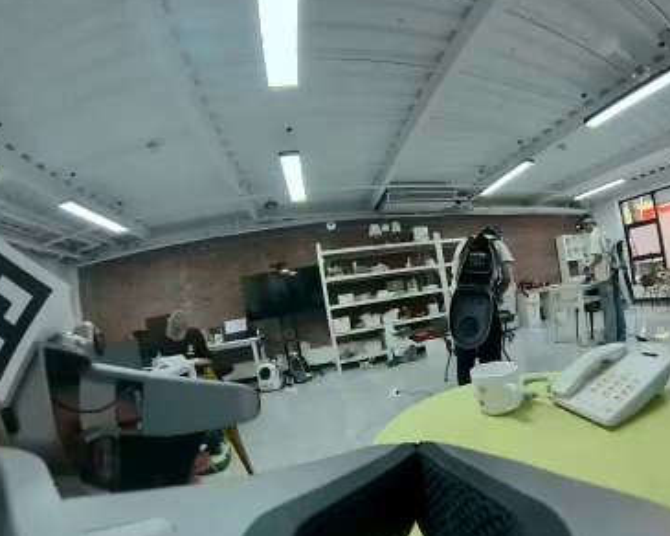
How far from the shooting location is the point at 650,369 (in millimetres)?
238

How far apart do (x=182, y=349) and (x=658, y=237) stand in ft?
21.731

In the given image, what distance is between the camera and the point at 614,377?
0.289 meters

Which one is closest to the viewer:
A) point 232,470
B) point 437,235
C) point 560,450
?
point 560,450

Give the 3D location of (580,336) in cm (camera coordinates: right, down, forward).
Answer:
(288.4, 76.6, 236.8)

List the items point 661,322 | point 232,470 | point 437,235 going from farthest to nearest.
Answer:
point 437,235
point 661,322
point 232,470

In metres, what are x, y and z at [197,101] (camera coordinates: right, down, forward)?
(-1.168, -1.340, 2.154)

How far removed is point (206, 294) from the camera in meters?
4.579

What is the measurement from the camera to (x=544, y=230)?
4168 mm

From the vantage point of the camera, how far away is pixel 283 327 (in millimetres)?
4260

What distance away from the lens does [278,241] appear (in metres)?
4.716

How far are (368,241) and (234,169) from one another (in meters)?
2.292

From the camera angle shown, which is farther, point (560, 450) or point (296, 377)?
point (296, 377)

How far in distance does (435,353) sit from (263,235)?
3.335m

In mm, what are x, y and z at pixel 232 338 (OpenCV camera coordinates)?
(-1575, 1017, 4177)

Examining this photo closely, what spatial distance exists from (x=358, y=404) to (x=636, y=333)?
3363 mm

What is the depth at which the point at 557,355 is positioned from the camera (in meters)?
2.242

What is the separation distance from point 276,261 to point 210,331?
1523mm

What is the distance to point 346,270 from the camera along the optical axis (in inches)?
171.90

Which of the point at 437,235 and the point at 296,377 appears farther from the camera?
the point at 437,235

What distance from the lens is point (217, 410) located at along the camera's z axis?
5.76 inches

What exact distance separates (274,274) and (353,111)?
2.630m

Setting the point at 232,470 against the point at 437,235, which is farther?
the point at 437,235
